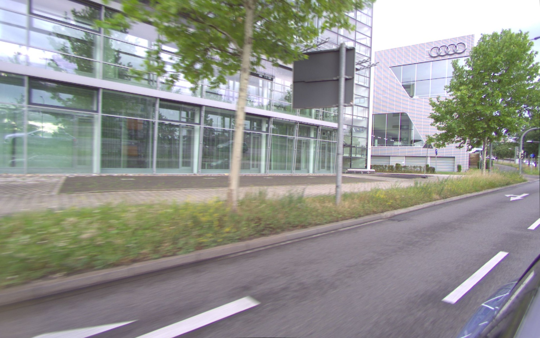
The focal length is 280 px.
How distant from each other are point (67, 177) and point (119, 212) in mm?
8922

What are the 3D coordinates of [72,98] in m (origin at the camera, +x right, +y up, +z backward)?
(-8.76, 2.94, -12.65)

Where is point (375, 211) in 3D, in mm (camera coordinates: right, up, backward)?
(3339, -1335, -8521)

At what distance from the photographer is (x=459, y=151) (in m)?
49.7

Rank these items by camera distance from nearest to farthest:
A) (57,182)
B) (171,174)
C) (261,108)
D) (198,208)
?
(198,208)
(57,182)
(171,174)
(261,108)

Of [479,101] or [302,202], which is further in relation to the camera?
[479,101]

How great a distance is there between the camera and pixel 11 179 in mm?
10193

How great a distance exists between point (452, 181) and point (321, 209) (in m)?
12.5

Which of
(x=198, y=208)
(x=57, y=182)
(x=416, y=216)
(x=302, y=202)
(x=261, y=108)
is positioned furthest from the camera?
(x=261, y=108)

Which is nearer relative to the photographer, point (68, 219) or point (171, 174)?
point (68, 219)

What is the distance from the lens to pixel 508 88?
19.0 meters

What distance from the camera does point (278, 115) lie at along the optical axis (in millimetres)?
19736

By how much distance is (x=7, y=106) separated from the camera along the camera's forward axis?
11.3m

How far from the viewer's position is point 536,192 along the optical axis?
610 inches

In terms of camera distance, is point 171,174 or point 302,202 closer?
point 302,202

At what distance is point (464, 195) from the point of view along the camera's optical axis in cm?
1328

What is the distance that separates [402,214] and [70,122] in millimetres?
14024

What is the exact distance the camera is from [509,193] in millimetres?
14901

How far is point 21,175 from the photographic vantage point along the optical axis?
11.1m

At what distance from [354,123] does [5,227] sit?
1318 inches

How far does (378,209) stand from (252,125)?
12.9 meters

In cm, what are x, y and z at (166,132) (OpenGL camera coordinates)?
(-1734, 553, -4835)

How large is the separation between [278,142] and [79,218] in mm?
17826
